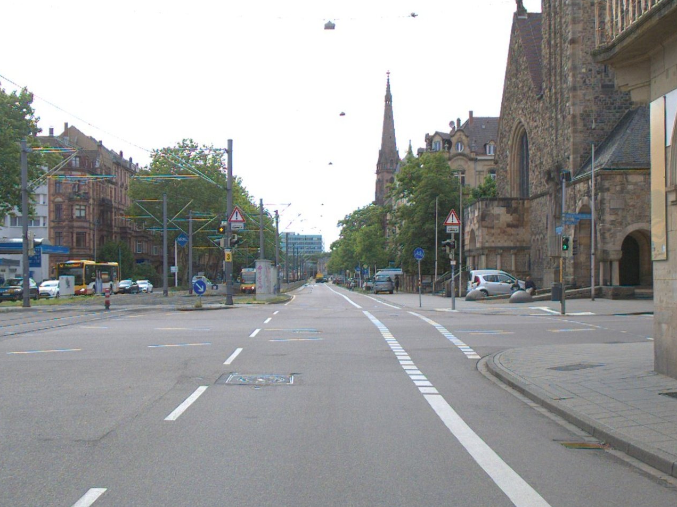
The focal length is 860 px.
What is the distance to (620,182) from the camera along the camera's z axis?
4727 centimetres

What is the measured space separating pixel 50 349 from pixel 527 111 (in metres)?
51.3

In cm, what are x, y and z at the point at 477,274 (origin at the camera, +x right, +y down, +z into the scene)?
(888, 127, 5509)

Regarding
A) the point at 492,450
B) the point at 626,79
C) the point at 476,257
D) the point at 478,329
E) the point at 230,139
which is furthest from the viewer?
the point at 476,257

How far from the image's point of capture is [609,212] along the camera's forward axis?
155 feet

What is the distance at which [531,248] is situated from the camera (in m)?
62.8

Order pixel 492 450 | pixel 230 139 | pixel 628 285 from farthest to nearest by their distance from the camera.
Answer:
pixel 628 285, pixel 230 139, pixel 492 450

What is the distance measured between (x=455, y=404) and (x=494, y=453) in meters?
3.25

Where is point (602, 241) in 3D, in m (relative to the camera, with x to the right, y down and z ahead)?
(14.46, -0.61, 47.21)

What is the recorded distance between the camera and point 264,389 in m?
12.2

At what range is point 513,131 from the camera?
68.6 metres

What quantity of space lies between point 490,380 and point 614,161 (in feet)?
122

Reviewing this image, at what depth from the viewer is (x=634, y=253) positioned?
175ft

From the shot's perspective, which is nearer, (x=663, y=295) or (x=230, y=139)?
(x=663, y=295)

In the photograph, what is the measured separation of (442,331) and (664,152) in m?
12.0

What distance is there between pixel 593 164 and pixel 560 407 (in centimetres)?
3628

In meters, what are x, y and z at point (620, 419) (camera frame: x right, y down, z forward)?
(3.07, 1.73, 9.36)

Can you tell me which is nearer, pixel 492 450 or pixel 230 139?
pixel 492 450

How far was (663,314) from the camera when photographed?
12.5m

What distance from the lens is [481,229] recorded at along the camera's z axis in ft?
206

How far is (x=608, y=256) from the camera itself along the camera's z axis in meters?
47.2

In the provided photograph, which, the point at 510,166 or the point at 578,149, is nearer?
the point at 578,149

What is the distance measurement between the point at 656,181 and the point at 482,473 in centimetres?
704
